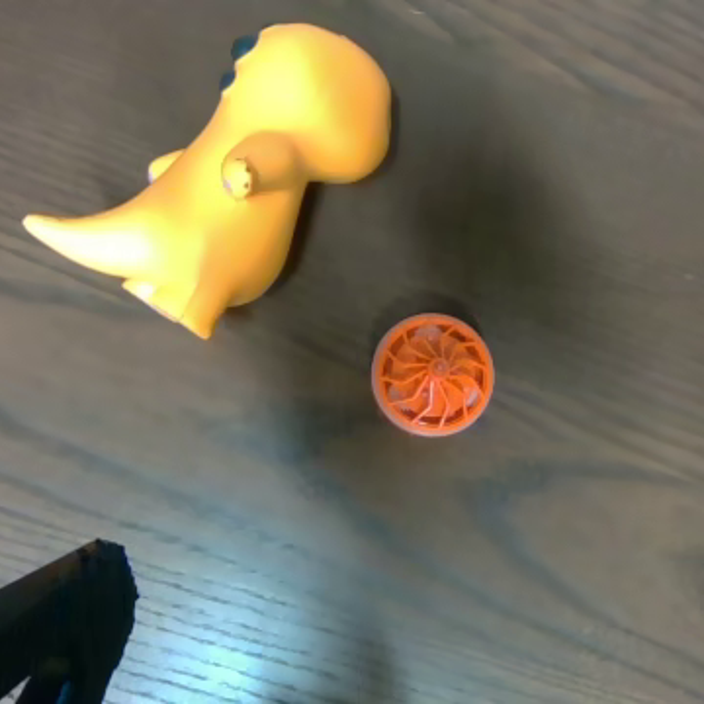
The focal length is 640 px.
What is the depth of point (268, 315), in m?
0.284
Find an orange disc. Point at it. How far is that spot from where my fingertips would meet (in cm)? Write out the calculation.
Where the fingertips would meet: at (418, 577), depth ~ 9.5 cm
Orange disc: at (431, 376), depth ~ 26.0 cm
Forward = object depth - fingertip depth = 26.0 - 9.5 = 16.5 cm
Right of the fingertips ~ 0.4 cm
Down from the fingertips ~ -2.4 cm
Straight-line distance = sqrt(forward**2 + right**2 + down**2) = sqrt(16.5**2 + 0.4**2 + (-2.4)**2) = 16.7 cm
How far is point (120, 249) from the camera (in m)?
0.224
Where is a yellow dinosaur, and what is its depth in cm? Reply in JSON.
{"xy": [233, 186], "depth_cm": 20.9}
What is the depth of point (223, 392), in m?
0.275
